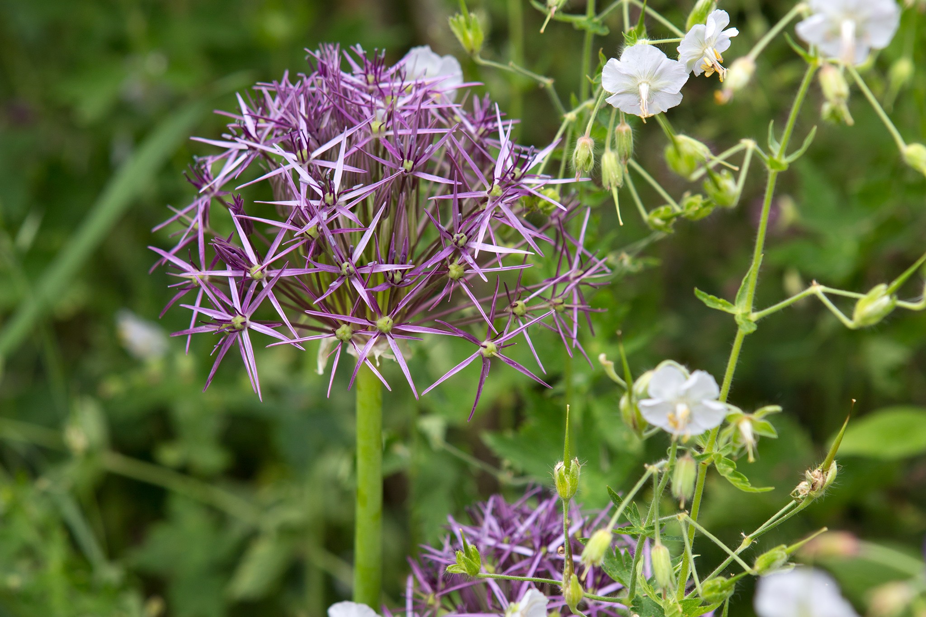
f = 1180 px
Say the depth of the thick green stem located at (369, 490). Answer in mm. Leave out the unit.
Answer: 449
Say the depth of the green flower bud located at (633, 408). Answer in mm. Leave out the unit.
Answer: 357
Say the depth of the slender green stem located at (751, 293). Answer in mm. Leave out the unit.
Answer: 372
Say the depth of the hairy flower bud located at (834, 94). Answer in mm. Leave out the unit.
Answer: 332
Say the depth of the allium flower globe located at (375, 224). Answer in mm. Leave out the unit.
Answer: 388
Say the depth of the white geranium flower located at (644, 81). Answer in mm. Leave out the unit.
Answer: 372
